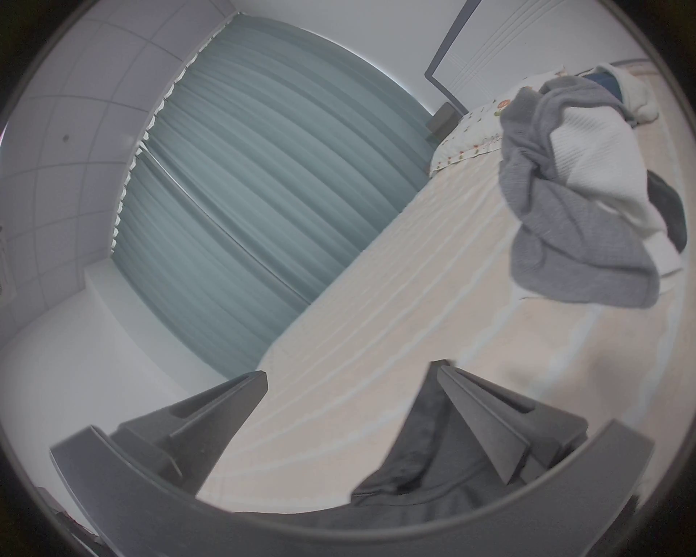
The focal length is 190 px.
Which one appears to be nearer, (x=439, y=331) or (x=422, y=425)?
(x=422, y=425)

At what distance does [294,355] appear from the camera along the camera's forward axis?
679mm

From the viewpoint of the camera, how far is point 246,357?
1.721 metres

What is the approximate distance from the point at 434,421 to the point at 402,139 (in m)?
1.461

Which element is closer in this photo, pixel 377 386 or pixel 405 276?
pixel 377 386

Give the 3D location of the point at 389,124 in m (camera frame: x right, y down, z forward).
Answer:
(0.286, -1.048, 1.041)

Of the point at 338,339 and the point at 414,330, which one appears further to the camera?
the point at 338,339

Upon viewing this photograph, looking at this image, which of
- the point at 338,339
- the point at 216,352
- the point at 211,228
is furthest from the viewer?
the point at 216,352

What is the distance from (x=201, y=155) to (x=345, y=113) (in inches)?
45.64

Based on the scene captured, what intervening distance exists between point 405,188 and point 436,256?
3.358 feet

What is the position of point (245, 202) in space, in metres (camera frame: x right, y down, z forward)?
(-0.762, -0.565, 1.237)

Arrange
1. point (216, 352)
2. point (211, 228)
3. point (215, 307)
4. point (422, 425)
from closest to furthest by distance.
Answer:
1. point (422, 425)
2. point (211, 228)
3. point (215, 307)
4. point (216, 352)

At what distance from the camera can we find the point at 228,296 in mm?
1496

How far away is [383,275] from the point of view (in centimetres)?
53.5

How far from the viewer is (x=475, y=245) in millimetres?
274

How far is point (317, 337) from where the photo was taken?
621mm

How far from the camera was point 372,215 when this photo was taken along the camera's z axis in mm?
1246

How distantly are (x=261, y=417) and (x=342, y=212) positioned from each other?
3.946ft

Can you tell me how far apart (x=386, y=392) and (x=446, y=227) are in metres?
0.379

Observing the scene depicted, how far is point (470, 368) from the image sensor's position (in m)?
0.152

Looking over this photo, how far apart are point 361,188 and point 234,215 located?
97.8cm

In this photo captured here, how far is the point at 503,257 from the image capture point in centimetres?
20.6

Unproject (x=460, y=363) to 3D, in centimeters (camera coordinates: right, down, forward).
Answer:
(11.7, 8.7, 16.6)
